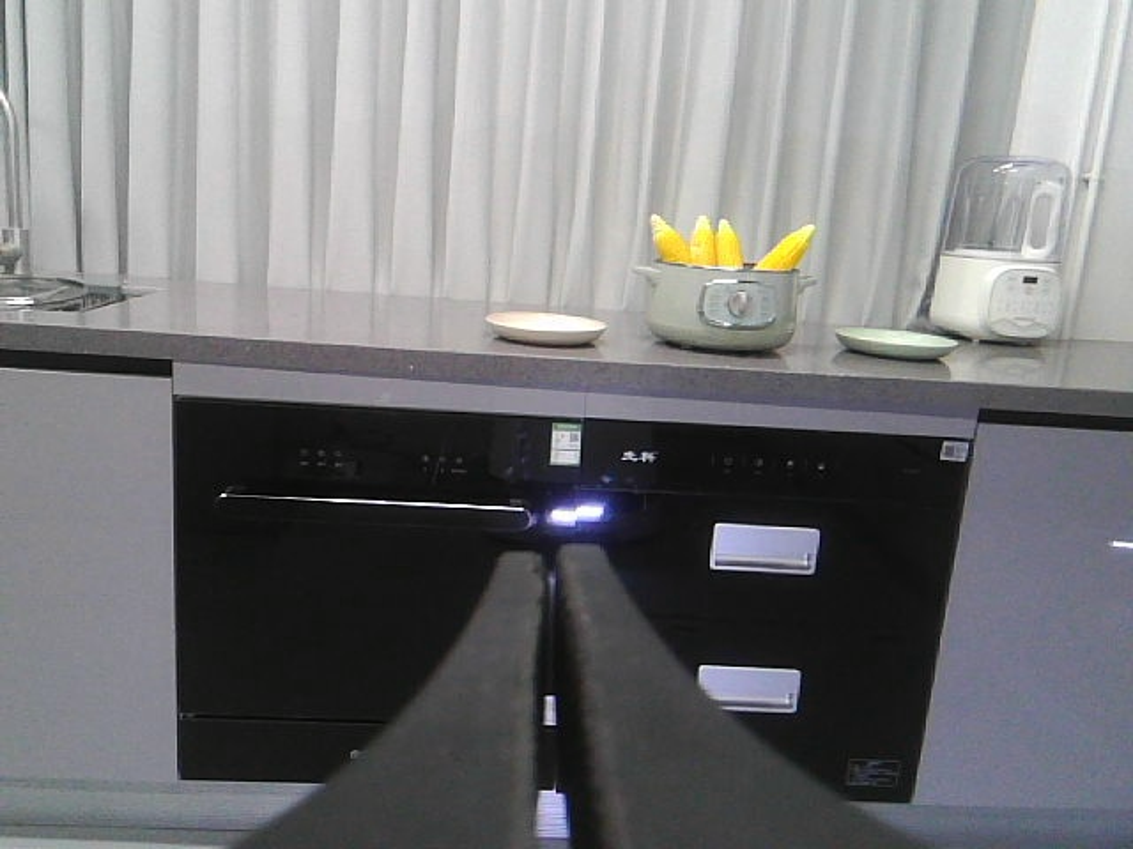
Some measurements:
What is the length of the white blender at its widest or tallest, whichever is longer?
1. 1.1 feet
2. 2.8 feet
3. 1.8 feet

1. 1.1 feet

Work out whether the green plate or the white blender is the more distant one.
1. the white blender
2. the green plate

1. the white blender

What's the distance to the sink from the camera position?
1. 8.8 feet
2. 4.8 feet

2. 4.8 feet

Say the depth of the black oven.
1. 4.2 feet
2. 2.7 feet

1. 4.2 feet

